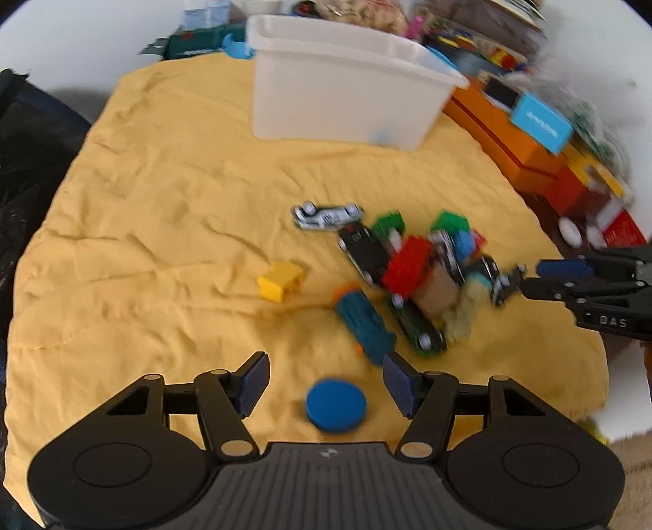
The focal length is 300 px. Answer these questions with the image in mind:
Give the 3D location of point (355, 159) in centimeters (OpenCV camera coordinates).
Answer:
(3.6, -15.6, 34.0)

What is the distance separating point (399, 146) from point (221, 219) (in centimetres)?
27.6

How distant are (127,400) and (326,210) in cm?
22.2

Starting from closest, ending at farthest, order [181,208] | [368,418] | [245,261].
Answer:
[368,418]
[245,261]
[181,208]

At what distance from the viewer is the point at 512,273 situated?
10.50 inches

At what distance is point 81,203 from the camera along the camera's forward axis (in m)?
0.227

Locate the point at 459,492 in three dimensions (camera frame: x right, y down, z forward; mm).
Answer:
(26, 40, 46)

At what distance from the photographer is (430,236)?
0.948 feet

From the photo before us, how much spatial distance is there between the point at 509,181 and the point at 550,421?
1.627 ft

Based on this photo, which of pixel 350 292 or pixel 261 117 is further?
pixel 261 117

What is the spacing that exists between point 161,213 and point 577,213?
68.1cm

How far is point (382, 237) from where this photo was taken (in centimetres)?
25.7

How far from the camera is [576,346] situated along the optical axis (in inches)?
10.25

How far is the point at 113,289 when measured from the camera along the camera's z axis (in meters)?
0.194

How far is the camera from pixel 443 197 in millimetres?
343

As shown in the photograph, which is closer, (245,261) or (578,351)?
(245,261)

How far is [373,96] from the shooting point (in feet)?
1.000

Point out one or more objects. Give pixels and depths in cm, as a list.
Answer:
- yellow cloth [163,196]: 25.7 cm
- blue disc [336,404]: 18.4 cm
